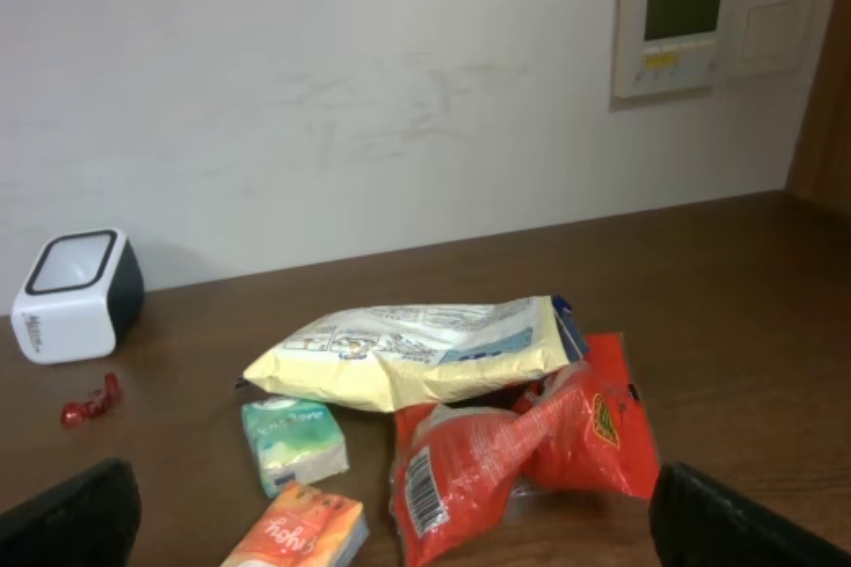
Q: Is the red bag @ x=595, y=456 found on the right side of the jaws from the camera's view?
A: yes
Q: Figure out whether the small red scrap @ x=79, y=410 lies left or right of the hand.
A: left
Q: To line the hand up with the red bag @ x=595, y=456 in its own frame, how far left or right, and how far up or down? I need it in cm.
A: right by 9.7 cm / down by 10.6 cm
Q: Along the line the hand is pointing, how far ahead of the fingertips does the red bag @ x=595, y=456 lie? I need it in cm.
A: 12.6 cm
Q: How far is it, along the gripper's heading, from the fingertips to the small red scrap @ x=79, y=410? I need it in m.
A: 0.267 m
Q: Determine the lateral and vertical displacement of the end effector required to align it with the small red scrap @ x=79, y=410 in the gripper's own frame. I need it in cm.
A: left by 25.0 cm / down by 18.8 cm
